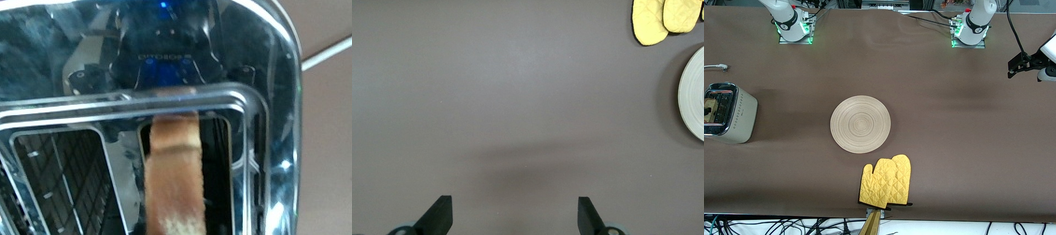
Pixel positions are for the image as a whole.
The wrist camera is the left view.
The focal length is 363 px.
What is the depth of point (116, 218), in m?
0.229
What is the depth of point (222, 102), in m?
0.142
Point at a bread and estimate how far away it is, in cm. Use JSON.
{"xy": [175, 205], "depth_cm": 12.1}
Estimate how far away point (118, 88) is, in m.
0.135
